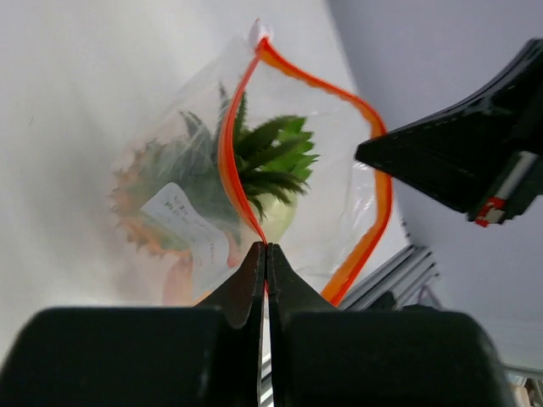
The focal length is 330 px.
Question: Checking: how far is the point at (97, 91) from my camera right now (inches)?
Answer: About 16.1 in

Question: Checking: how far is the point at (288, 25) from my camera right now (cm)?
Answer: About 65.5 cm

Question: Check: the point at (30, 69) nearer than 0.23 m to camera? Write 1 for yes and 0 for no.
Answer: 0

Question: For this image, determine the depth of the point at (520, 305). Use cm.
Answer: About 72.4 cm

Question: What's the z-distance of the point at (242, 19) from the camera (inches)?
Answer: About 22.8 in

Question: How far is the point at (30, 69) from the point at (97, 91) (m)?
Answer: About 0.069 m

